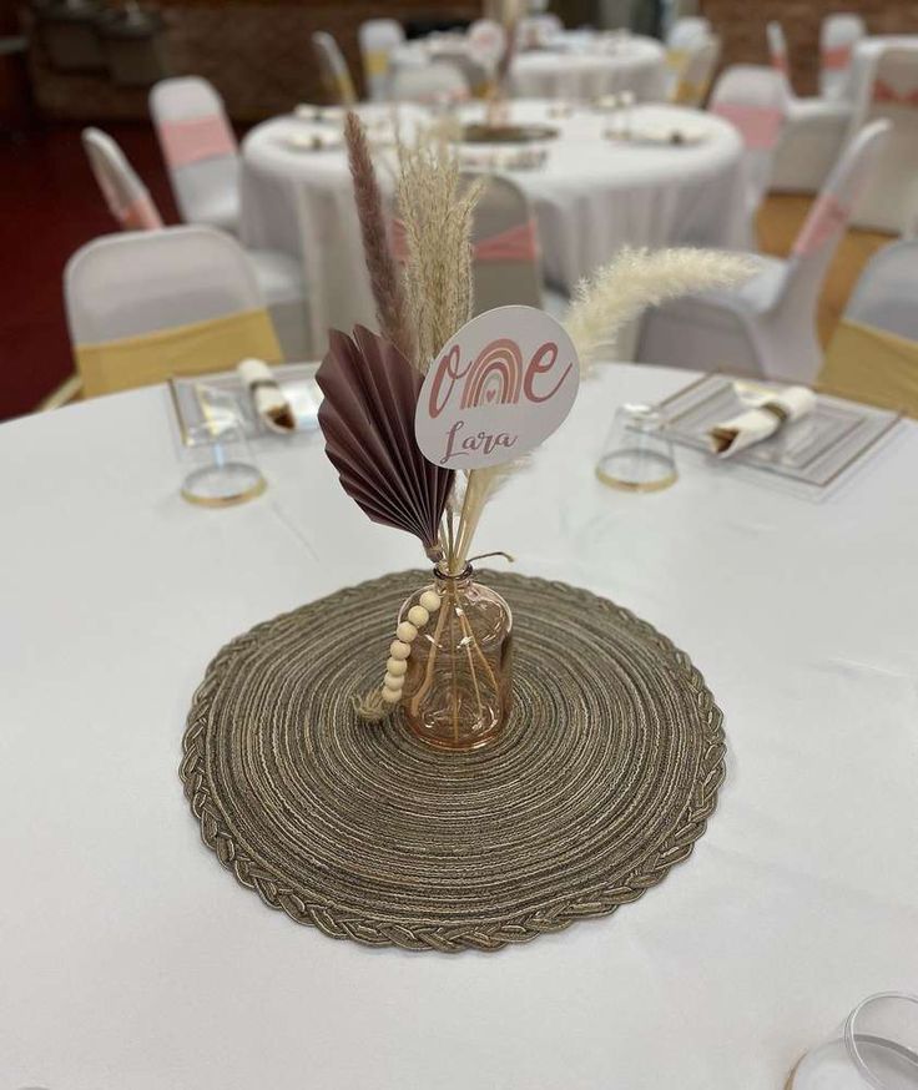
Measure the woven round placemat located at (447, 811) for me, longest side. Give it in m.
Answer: Maybe 0.420 metres.
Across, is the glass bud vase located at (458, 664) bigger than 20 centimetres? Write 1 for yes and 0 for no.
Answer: 0
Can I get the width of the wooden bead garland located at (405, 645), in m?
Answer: 0.014 metres
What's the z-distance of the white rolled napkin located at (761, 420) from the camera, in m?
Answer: Close to 1.597 metres.
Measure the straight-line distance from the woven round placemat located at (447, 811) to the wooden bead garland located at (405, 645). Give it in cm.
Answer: I get 13.2 centimetres.
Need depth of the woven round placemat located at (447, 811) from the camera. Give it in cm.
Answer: 116.2 centimetres.
